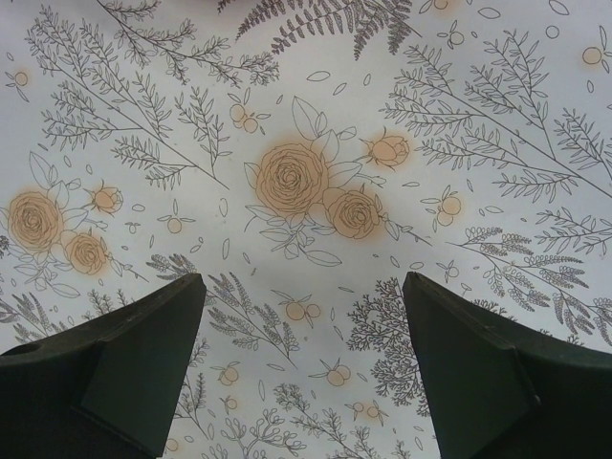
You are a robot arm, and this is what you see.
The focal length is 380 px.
Query: Which of point x=48, y=78 and point x=580, y=103 is at the front, depth-wise?
[1] point x=580, y=103
[2] point x=48, y=78
Result: 1
Query: From the camera, how far is point x=389, y=342?
[1] 45.7 centimetres
[2] 21.7 centimetres
Result: 2
Query: From this vantage point, how far off is point x=571, y=80?
[1] 38.2 centimetres
[2] 8.9 centimetres
[3] 18.5 centimetres
Result: 3
Query: So is point x=19, y=34 further from the camera than 40 centimetres, would you say?
[1] Yes
[2] No
Result: 2
